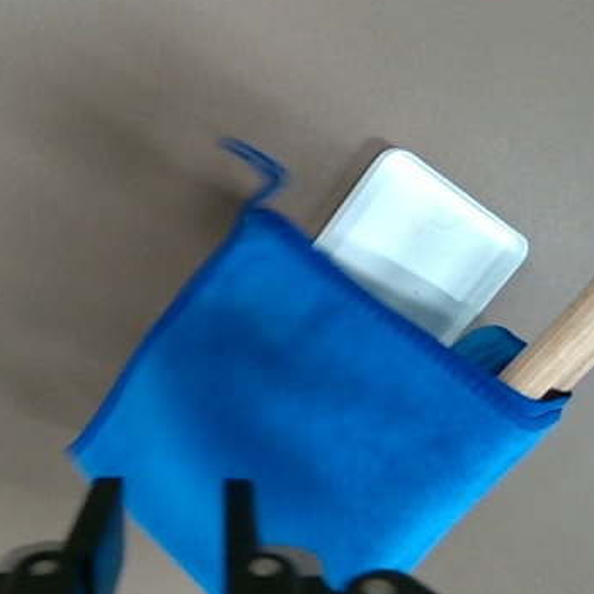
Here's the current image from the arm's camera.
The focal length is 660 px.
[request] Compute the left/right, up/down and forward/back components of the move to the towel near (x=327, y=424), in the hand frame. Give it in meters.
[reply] 0.055 right, 0.003 up, 0.096 forward
